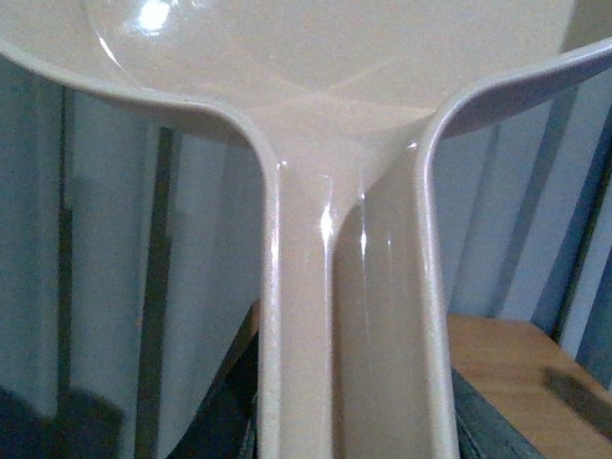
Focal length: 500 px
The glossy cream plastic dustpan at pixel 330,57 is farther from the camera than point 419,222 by 9 cm.
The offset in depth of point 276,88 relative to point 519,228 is -67 cm.
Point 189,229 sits 69 cm from the camera.
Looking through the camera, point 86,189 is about 65 cm away.
